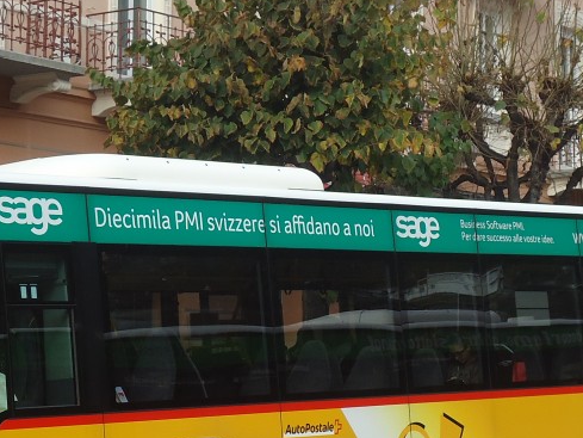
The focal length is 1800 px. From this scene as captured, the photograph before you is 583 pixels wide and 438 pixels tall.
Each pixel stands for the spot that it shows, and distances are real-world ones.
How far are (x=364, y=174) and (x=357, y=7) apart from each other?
1949 mm

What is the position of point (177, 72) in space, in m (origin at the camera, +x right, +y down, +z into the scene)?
(-1.29, -1.65, 20.24)

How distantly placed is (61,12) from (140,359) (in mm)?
10788

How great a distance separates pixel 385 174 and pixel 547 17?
5.76 metres

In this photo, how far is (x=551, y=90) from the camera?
2520cm

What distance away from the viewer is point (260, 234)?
43.1 feet

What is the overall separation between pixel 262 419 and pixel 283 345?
60 cm

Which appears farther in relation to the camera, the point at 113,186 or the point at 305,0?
the point at 305,0

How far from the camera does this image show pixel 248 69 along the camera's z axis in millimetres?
20046

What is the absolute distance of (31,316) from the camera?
11.4m

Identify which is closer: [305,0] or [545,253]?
[545,253]

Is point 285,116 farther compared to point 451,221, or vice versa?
point 285,116

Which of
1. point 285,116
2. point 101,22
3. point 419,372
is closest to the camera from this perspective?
point 419,372

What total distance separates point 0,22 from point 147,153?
2.53m

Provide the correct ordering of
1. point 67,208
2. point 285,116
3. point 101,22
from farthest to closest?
1. point 101,22
2. point 285,116
3. point 67,208

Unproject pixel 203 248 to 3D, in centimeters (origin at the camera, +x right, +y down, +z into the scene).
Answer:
(-62, 21, 1267)

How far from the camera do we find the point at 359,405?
1372 centimetres

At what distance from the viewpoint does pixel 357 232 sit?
1395 centimetres

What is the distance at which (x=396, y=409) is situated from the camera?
14052mm

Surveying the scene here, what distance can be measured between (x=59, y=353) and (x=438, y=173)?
1144 centimetres

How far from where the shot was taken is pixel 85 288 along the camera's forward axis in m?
11.8

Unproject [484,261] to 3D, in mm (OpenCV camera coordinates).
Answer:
(1622, 363, 15238)

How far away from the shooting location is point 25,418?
440 inches
